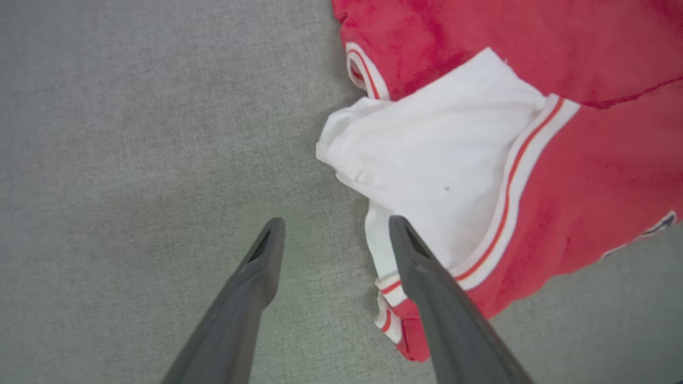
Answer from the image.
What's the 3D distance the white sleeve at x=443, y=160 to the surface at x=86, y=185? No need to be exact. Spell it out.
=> Twenty-seven centimetres
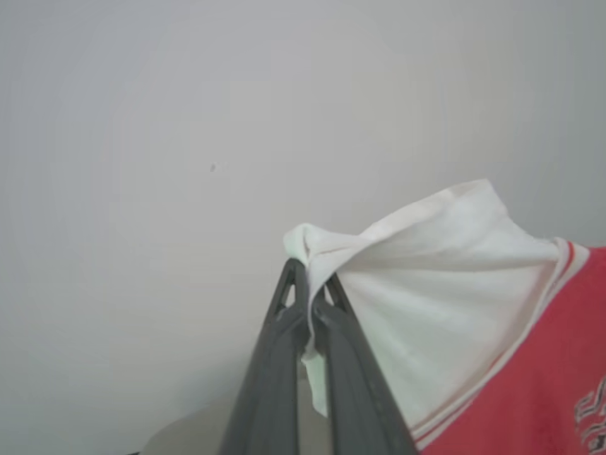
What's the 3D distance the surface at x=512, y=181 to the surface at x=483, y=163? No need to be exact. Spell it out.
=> Six centimetres
